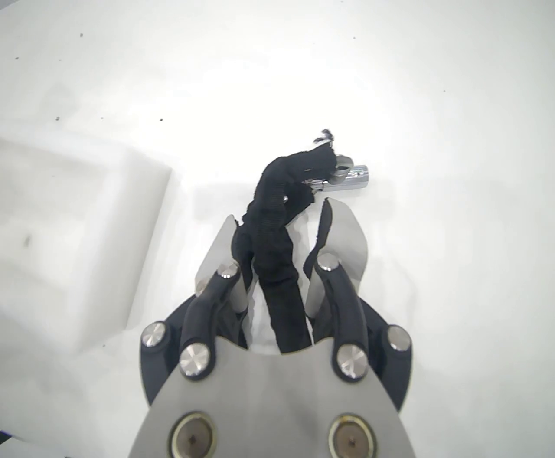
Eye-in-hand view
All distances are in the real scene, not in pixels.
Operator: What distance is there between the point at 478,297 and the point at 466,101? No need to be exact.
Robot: 17 centimetres
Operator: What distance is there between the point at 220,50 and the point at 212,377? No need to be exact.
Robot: 25 centimetres
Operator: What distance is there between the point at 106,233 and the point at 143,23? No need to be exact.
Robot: 23 centimetres
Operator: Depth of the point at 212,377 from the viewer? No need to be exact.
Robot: 5 centimetres
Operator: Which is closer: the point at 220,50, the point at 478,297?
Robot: The point at 478,297
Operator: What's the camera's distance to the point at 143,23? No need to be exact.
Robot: 20 centimetres
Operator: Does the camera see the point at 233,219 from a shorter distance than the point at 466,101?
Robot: Yep
